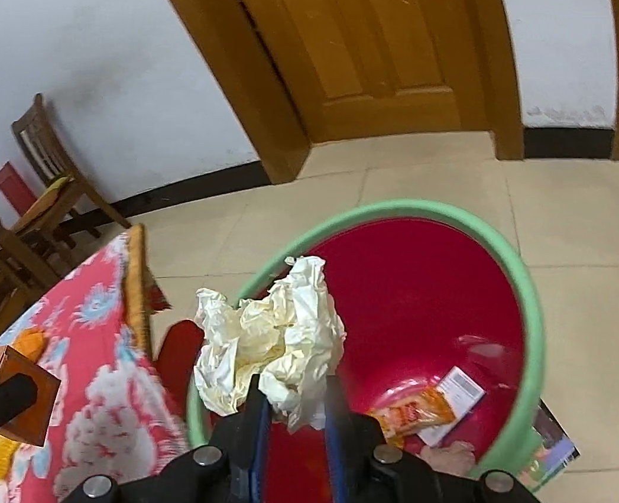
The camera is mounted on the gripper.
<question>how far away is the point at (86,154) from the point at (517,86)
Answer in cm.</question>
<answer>196.7 centimetres</answer>
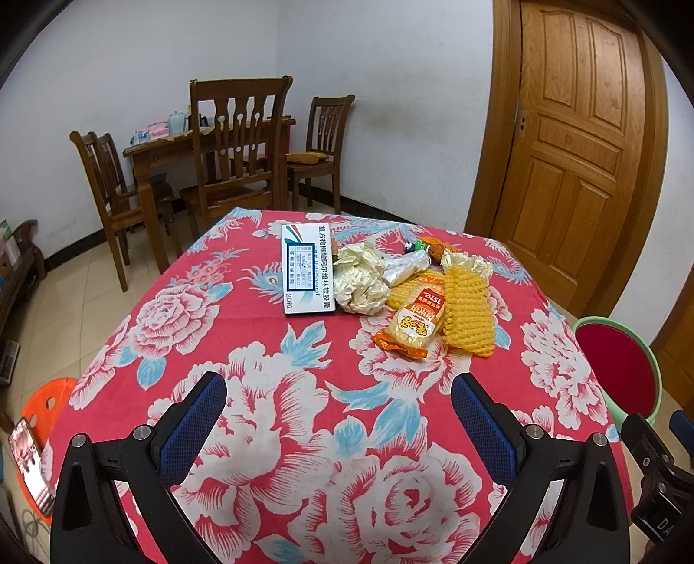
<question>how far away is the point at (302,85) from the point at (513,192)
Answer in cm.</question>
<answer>188.2 centimetres</answer>
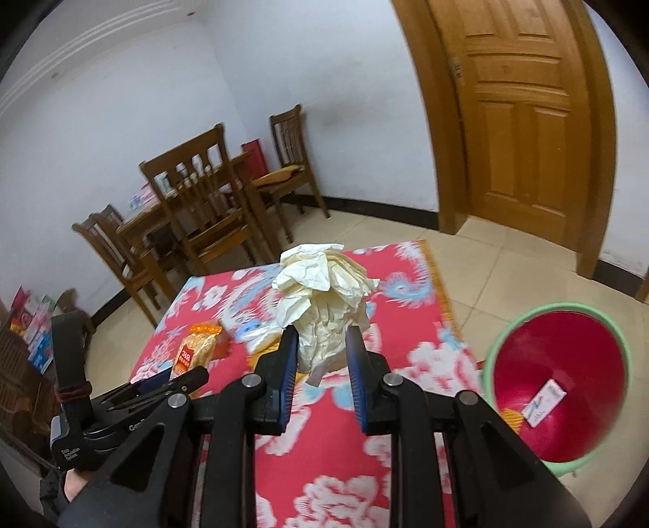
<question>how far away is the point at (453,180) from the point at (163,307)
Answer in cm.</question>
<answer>220.4 centimetres</answer>
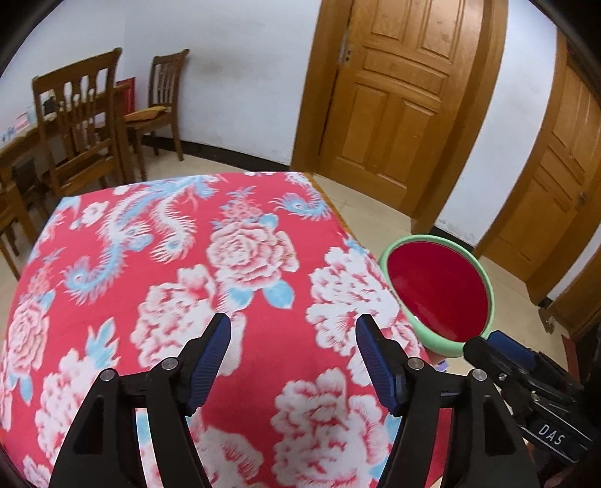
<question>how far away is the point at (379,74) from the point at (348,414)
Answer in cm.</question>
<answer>159.6 centimetres</answer>
